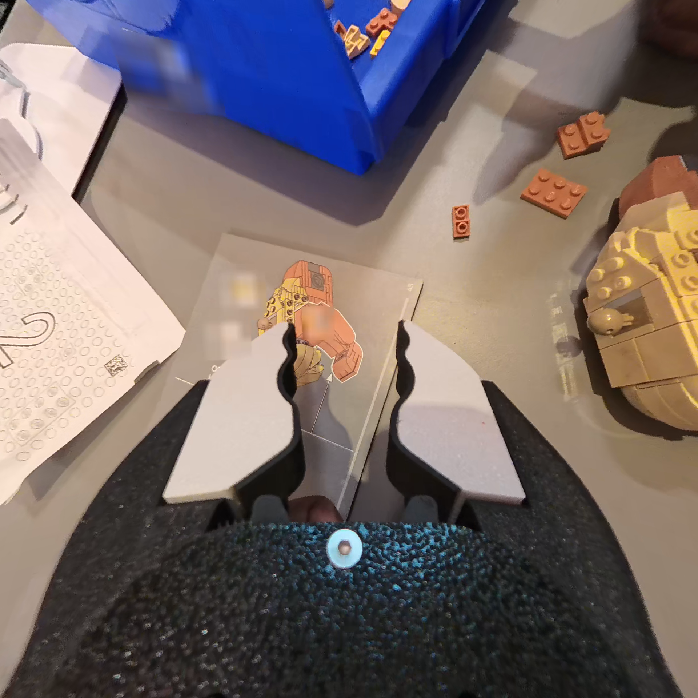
Check: pixel 508,37 nearer than 0.1 m to camera? Reply YES or NO.
NO
What is the depth value of pixel 49,156? Measure in m.
The camera is 0.227 m from pixel 49,156.
Less than 0.2 m from the camera: is that where pixel 414,28 is? Reply YES or NO.
YES
What's the z-distance of pixel 604,388 from the camera? Measure in m.
I'd say 0.130 m.
Check whether pixel 38,542 lies at a greater depth than pixel 244,81. Reply YES or NO.
YES
